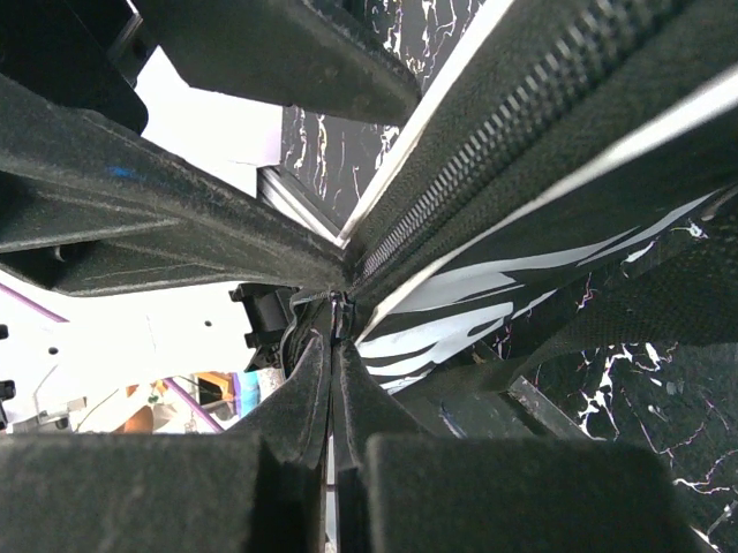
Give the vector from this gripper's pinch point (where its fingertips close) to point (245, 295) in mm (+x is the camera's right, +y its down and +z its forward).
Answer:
(-103, -4, 303)

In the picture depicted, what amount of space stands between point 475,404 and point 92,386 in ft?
1.035

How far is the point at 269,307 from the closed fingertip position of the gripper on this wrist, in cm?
32.0

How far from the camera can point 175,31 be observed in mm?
123

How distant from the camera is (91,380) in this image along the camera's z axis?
38.6 cm

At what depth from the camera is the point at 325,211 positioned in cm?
59.6

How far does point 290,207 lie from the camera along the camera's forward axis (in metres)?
0.688

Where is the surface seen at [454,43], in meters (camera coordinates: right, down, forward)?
(0.061, -0.169, 0.365)

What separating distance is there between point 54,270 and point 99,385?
31.9 cm

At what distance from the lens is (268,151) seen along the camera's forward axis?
72.5cm

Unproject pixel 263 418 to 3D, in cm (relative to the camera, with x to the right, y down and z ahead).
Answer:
(-1.8, 2.4, 8.3)

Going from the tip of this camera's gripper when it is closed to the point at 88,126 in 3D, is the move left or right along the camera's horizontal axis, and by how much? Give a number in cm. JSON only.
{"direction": "left", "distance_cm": 3.7}

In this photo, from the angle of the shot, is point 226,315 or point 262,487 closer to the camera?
point 262,487

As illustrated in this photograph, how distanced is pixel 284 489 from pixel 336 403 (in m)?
0.048

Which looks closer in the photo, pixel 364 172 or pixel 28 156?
pixel 28 156

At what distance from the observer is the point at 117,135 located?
83 mm

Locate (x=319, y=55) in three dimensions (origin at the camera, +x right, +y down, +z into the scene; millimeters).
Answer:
(-11, -51, 115)

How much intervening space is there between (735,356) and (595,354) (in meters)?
0.076

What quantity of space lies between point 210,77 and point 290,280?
6.4 cm

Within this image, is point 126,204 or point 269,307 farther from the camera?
point 269,307

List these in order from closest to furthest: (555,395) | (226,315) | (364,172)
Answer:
1. (555,395)
2. (226,315)
3. (364,172)

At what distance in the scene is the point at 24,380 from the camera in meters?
0.367

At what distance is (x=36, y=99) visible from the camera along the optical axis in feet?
0.253

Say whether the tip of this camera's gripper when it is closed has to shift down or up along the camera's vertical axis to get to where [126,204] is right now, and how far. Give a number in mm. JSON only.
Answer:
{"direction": "up", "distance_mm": 35}

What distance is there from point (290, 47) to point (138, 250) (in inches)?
2.35

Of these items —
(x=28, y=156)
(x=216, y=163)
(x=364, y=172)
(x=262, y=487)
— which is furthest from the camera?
(x=216, y=163)

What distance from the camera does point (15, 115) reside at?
0.075 metres
